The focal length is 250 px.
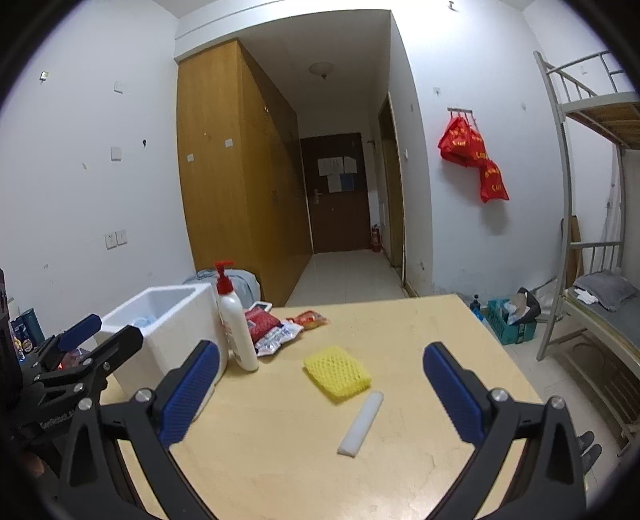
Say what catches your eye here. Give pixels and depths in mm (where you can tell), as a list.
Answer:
- blue crate [508,320]: 1333 mm
- bunk bed [565,173]
- white foam box [159,324]: 259 mm
- wooden table [400,332]: 474 mm
- white foam strip [361,423]: 267 mm
- yellow foam net [337,371]

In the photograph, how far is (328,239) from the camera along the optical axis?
14.058 ft

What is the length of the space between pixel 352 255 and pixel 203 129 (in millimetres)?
2939

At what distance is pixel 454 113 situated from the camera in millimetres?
1221

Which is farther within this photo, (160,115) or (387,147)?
(387,147)

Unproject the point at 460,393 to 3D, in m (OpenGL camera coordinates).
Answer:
(0.050, -0.043, -0.070)

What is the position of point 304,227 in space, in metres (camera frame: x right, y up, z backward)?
(-0.254, 0.680, -3.706)

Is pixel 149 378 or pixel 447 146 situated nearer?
pixel 149 378

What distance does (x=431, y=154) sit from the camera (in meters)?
1.346

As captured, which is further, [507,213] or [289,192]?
[289,192]

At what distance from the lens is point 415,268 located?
204.8 centimetres

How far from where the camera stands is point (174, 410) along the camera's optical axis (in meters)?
0.064

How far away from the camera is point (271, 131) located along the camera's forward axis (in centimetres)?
226.0

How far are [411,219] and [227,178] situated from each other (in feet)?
5.106

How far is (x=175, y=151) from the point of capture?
1.558 metres

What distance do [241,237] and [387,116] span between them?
2056 mm

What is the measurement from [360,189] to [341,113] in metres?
1.419

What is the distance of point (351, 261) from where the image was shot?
3.676 meters
